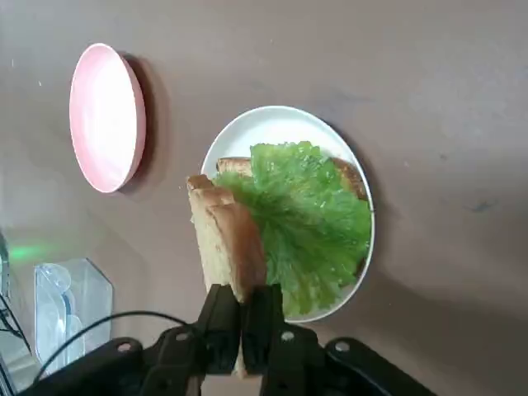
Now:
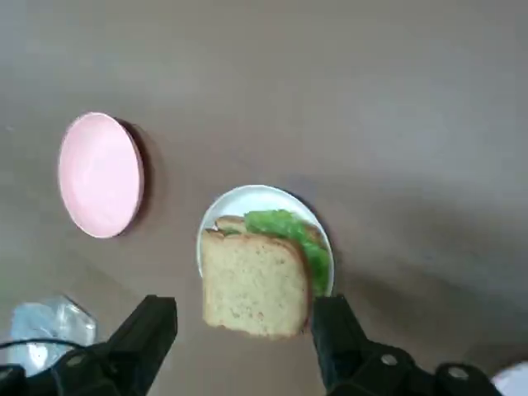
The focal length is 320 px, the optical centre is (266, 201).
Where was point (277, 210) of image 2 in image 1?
[295, 143]
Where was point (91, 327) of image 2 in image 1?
[109, 290]
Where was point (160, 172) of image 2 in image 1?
[164, 112]
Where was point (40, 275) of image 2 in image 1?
[69, 237]
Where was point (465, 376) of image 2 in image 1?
on the gripper
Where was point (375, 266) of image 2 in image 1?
[449, 227]
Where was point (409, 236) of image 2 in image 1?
[517, 173]
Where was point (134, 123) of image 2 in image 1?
[138, 54]
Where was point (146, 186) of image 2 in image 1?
[151, 130]
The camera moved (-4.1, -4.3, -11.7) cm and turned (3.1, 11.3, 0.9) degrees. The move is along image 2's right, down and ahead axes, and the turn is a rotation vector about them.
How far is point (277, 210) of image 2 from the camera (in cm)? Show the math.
Match in image 1: (295, 143)
Lens distortion: small
Without the rotation = (295, 143) rotated by (-3.1, -11.3, -0.9) degrees = (231, 161)
Shift in y = 161 - 210 = -49 px
Pixels from centre = 161 - 201 = -40 px
Depth = (focal length · move down - pixels from centre · move ahead) / shift = (320 · (-4.3) - (-40) · (-11.7)) / (-49) = (-1376 - 468) / (-49) = -1844 / (-49) = 37.6 cm
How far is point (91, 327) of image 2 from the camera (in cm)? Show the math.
Match in image 1: (109, 290)
Lens distortion: small
Without the rotation = (109, 290) rotated by (-3.1, -11.3, -0.9) degrees = (19, 326)
Shift in x = 19 - 91 = -72 px
Pixels from centre = 19 - 266 = -247 px
Depth = (focal length · move right - pixels from centre · move ahead) / shift = (320 · (-4.1) - (-247) · (-11.7)) / (-72) = (-1312 - 2889.9) / (-72) = -4201.9 / (-72) = 58.4 cm
